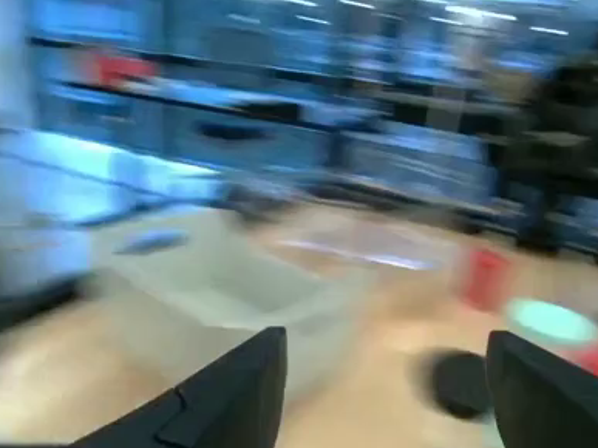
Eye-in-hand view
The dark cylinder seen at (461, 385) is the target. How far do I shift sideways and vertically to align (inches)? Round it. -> 3 to the right / 7 down
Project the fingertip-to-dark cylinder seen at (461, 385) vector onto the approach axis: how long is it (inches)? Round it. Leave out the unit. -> 9
